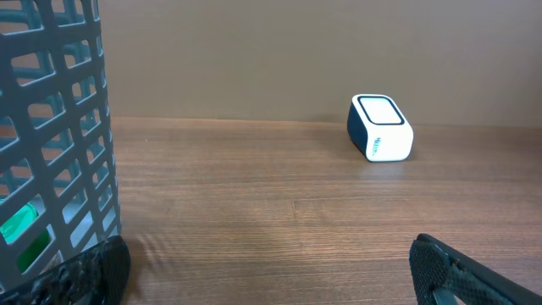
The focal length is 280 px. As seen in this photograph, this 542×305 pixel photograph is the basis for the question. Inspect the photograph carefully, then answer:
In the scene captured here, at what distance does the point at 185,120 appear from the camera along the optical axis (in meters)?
0.60

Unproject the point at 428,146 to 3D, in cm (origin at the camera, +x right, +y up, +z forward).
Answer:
(32.7, 1.4, 57.0)

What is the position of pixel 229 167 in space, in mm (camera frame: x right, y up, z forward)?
(-71, -23, 455)

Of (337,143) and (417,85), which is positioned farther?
(417,85)

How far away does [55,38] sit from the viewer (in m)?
0.15

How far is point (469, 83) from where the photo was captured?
24.55 inches

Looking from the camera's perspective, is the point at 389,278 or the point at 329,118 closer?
the point at 389,278

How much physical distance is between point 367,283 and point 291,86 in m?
0.42

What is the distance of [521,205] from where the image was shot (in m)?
0.41

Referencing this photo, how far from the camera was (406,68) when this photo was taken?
1.950 feet

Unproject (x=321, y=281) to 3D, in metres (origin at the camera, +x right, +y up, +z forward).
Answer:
(0.051, -0.132, 0.281)

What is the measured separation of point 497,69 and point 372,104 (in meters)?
0.34

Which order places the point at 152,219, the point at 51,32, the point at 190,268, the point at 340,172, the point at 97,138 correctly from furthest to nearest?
the point at 340,172 > the point at 152,219 > the point at 190,268 > the point at 97,138 > the point at 51,32

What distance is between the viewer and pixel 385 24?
0.55 meters

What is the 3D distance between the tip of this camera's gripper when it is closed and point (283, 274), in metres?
0.21

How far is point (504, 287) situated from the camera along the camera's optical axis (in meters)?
0.06

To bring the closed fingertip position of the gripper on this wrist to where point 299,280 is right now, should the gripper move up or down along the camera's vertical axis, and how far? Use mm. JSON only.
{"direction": "down", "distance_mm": 97}

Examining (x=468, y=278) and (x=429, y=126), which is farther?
(x=429, y=126)

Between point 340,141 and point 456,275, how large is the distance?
0.50 m

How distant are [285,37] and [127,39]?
0.31 m

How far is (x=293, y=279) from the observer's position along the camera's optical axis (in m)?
0.28

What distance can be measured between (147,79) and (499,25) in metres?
0.73

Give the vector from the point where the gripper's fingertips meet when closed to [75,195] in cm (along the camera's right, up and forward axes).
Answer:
(-14.5, 0.2, 10.7)

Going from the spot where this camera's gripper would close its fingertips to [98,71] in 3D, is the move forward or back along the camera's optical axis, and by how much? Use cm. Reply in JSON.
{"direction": "forward", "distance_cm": 10.2}

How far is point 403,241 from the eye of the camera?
334mm

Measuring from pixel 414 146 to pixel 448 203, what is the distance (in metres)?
0.18

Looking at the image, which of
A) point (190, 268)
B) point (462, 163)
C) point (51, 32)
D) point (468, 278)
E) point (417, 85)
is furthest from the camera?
point (417, 85)
